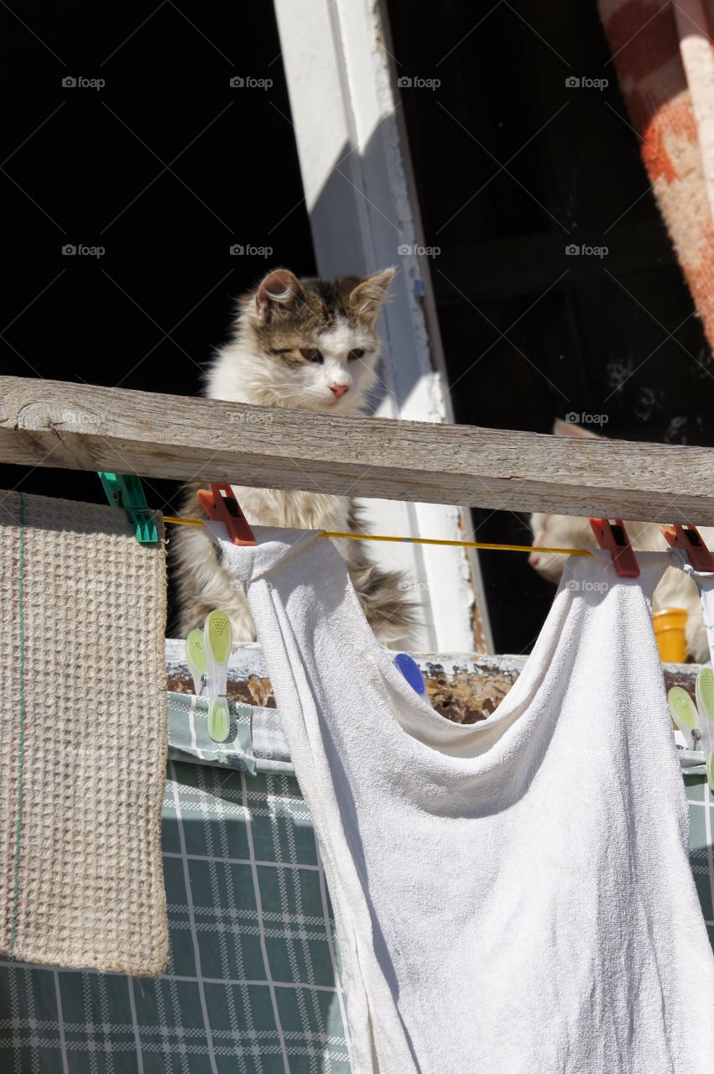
Tell me the distance from the viewpoint to the green clothespin at (x=131, y=503). 1.58 meters
Depth of the point at (x=372, y=461) from the viewer? 1.61 meters
I'd like the distance from the camera to the point at (x=49, y=860). 1.46 meters
The point at (x=139, y=584) is less than 3.3 meters from camera, true? Yep
